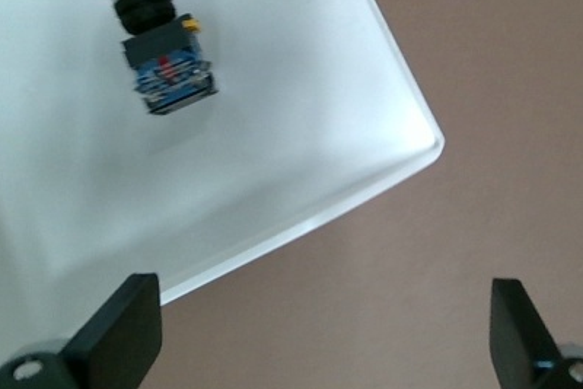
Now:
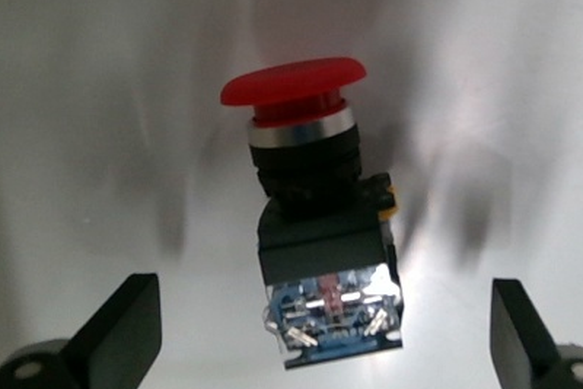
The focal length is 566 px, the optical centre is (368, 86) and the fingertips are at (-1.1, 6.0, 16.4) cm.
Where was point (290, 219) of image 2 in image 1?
[138, 33]
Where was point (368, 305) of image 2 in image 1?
[188, 68]
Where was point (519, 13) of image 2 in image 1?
out of view
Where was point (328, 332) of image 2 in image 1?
[168, 87]
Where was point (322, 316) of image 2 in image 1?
[163, 79]
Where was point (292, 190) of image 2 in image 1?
[135, 16]
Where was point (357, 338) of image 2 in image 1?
[185, 88]
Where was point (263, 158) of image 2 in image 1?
[118, 4]
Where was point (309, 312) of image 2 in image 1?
[156, 78]
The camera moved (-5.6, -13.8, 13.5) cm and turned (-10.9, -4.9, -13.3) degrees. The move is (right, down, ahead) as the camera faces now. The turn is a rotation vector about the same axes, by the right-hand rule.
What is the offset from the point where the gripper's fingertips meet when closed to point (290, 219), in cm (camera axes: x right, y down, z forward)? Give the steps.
In image 1: (138, 33)
Lens distortion: small
Without the rotation = (138, 33) rotated by (10.9, 4.9, 13.3) degrees = (214, -122)
Parallax in y = -122 − 219 = -341 px
Pixels from centre = -122 − 86 = -208 px
Depth = (focal length × move down − pixels from centre × move ahead) / parallax = (566 × (-13.8) − (-208) × 13.5) / (-341) = (-7810.8 − (-2808)) / (-341) = -5002.8 / (-341) = 14.7 cm
Right of the camera = (x − centre x) × depth / focal length = (290 − 368) × 14.7 / 566 = -2.0 cm
Down from the camera = (y − centre y) × depth / focal length = (219 − 86) × 14.7 / 566 = 3.5 cm
Offset = (right, down, depth) − fingertips = (-2.0, 3.5, 14.7) − (-1.1, 6.0, 16.4) = (-0.9, -2.5, -1.7) cm
Between the fingers? no
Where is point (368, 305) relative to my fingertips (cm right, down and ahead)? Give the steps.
In image 1: (188, 68)
Lens distortion: small
Without the rotation = (188, 68) rotated by (10.9, 4.9, 13.3) degrees = (257, -75)
Parallax in y = -75 − 305 = -380 px
Pixels from centre = -75 − 86 = -161 px
Depth = (focal length × move down − pixels from centre × move ahead) / parallax = (566 × (-13.8) − (-161) × 13.5) / (-380) = (-7810.8 − (-2173.5)) / (-380) = -5637.3 / (-380) = 14.8 cm
Right of the camera = (x − centre x) × depth / focal length = (368 − 368) × 14.8 / 566 = 0.0 cm
Down from the camera = (y − centre y) × depth / focal length = (305 − 86) × 14.8 / 566 = 5.7 cm
Offset = (right, down, depth) − fingertips = (0.0, 5.7, 14.8) − (-1.1, 6.0, 16.4) = (1.1, -0.3, -1.6) cm
Between the fingers? yes
